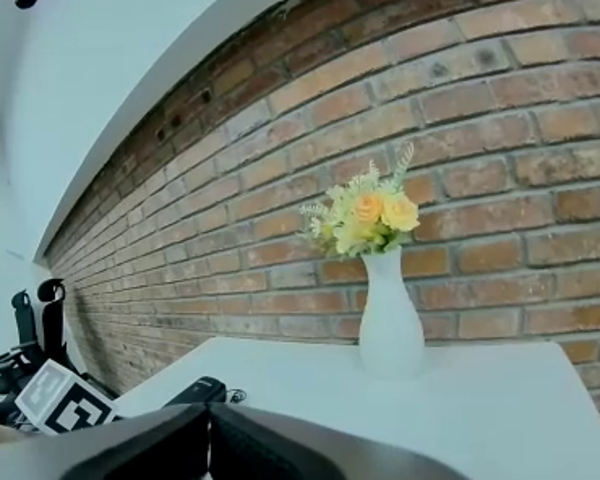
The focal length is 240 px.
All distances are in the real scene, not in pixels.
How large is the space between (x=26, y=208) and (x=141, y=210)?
148.8 cm

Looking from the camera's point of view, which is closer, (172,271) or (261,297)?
(261,297)

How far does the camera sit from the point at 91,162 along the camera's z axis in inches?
24.41

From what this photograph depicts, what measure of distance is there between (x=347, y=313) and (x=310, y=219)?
0.644 feet

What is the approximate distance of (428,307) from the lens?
0.427 meters

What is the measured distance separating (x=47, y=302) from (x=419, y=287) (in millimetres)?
1782

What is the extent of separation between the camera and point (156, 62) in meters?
0.396

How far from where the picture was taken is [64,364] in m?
0.956

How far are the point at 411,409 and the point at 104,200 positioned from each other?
3.752 ft

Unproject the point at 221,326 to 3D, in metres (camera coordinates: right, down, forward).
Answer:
(-0.213, 0.245, 0.638)

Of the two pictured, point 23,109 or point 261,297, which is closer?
point 261,297

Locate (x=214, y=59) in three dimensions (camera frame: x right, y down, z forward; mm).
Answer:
(-164, -428, 495)

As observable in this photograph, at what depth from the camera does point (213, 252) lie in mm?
601

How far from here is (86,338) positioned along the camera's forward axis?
51.56 inches

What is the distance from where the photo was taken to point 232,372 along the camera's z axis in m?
0.453

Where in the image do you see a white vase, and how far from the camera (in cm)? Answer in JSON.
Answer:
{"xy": [390, 320], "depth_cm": 35.9}

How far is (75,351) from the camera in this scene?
4.954 ft
